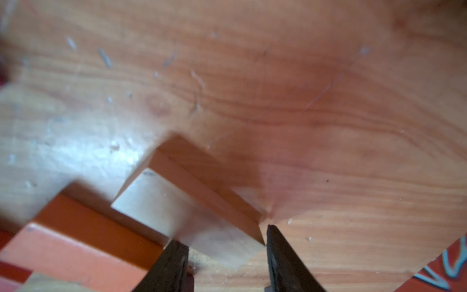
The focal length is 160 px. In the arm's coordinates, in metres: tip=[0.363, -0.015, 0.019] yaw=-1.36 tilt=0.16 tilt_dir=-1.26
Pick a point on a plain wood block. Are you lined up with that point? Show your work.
Plain wood block: at (163, 198)
Going straight down, the gripper lands at: (230, 236)
Gap right in the picture ≈ -0.030 m
Gap up in the picture ≈ 0.037 m
Picture right, in the arm's axes = (cos(yaw), sin(yaw)) = (cos(-1.36), sin(-1.36)) = (0.209, -0.978)
Picture up, in the arm's axes = (-sin(yaw), cos(yaw)) = (0.978, 0.209)
Move = gap right · picture right + gap up · picture up = -0.030 · (0.209, -0.978) + 0.037 · (0.978, 0.209) = (0.030, 0.037) m
Goal = tip + move = (0.363, -0.015) + (0.030, 0.037) = (0.393, 0.022) m
Distance to move = √(0.030² + 0.037²) = 0.048 m
Lined up (within 0.02 m)? 0.048 ≥ 0.02, so no
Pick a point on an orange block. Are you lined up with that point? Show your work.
Orange block: at (72, 244)
Going straight down, the gripper lands at: (230, 236)
Gap right in the picture ≈ -0.072 m
Gap up in the picture ≈ 0.016 m, after correcting for the viewing angle (in raw pixels, the point is below the landing spot)
Picture right, in the arm's axes = (cos(yaw), sin(yaw)) = (cos(-1.36), sin(-1.36)) = (0.209, -0.978)
Picture up, in the arm's axes = (-sin(yaw), cos(yaw)) = (0.978, 0.209)
Move = gap right · picture right + gap up · picture up = -0.072 · (0.209, -0.978) + 0.016 · (0.978, 0.209) = (0.001, 0.074) m
Goal = tip + move = (0.363, -0.015) + (0.001, 0.074) = (0.364, 0.059) m
Distance to move = √(0.001² + 0.074²) = 0.074 m
Lined up (within 0.02 m)? 0.074 ≥ 0.02, so no
